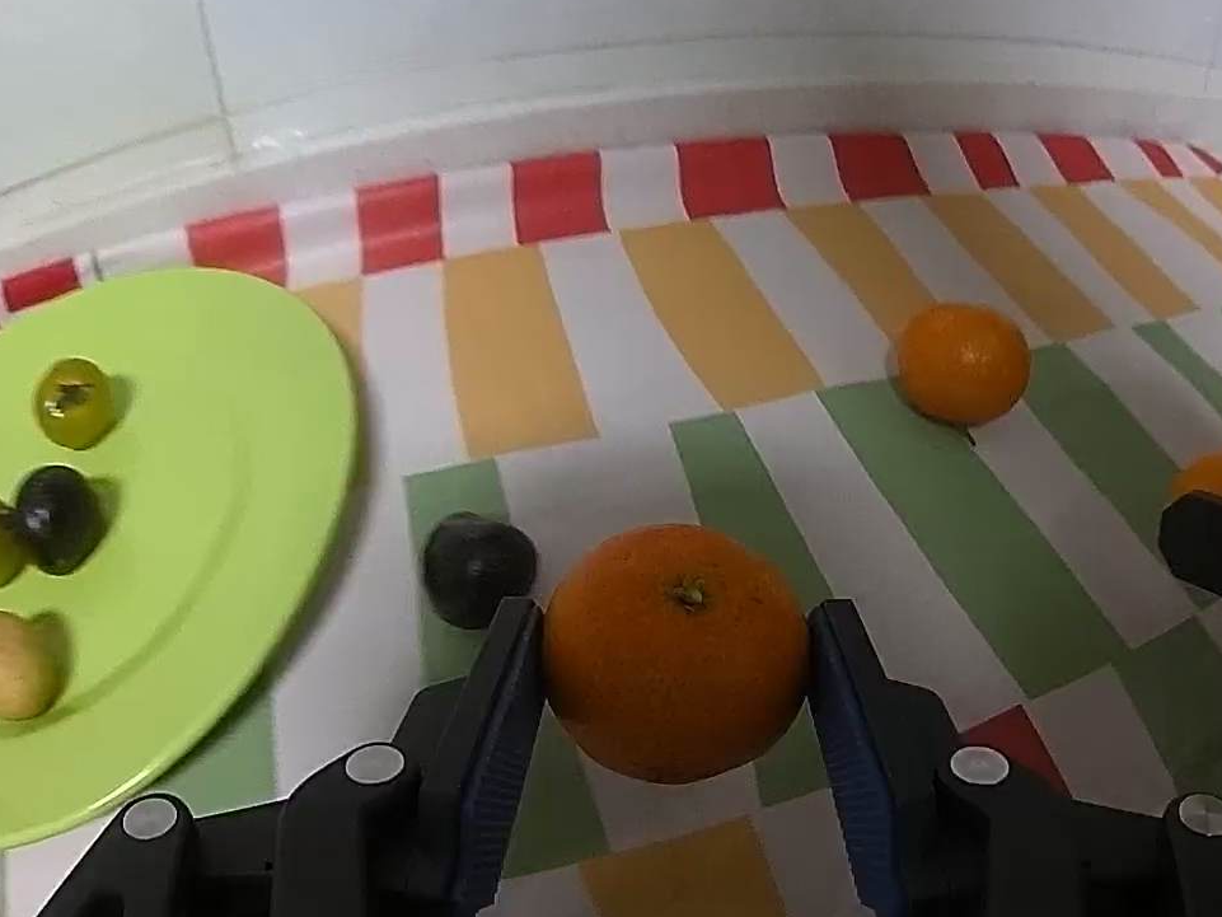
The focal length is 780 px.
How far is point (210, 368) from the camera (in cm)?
22.9
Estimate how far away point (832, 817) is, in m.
0.15
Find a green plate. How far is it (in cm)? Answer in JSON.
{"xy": [221, 471], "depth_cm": 20.2}
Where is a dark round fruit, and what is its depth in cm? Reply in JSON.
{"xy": [476, 564], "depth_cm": 16.9}
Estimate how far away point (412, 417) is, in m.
0.23
